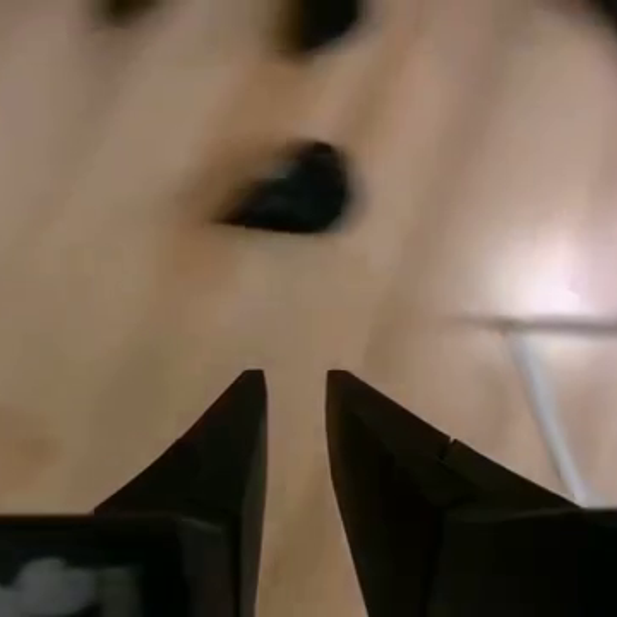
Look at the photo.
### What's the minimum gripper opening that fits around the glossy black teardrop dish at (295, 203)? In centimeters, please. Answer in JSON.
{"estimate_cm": 4.0}

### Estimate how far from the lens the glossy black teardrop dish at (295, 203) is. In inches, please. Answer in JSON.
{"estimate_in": 11.1}

